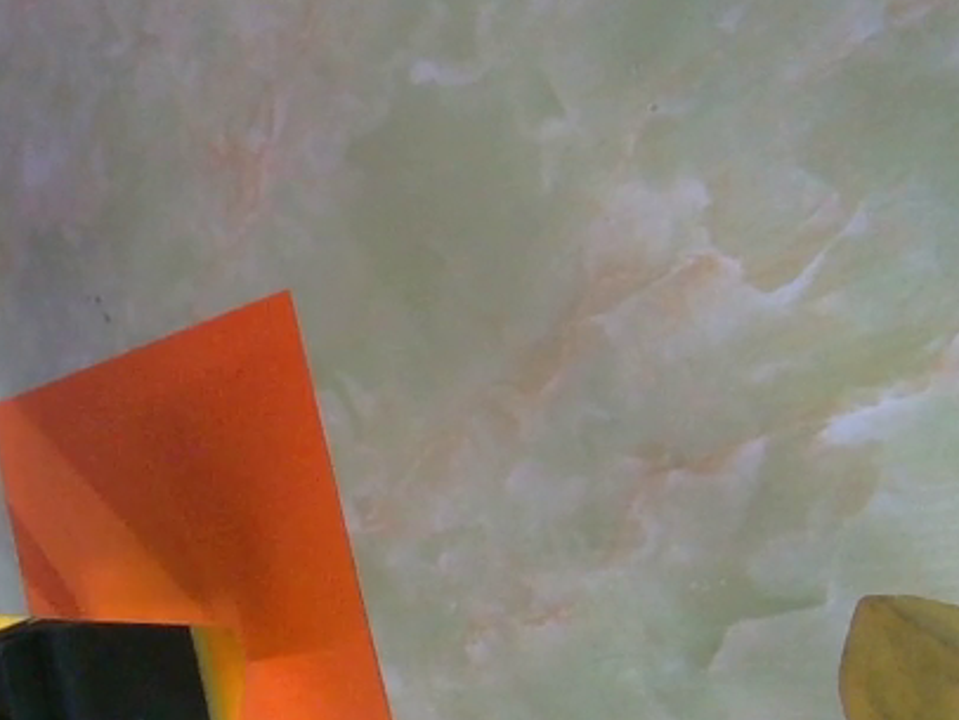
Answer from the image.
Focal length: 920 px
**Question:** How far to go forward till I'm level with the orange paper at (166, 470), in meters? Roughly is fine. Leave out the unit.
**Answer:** 0.17

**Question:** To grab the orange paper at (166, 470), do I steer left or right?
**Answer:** left

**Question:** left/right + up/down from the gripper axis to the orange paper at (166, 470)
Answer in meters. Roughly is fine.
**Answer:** 0.06 to the left / 0.10 down

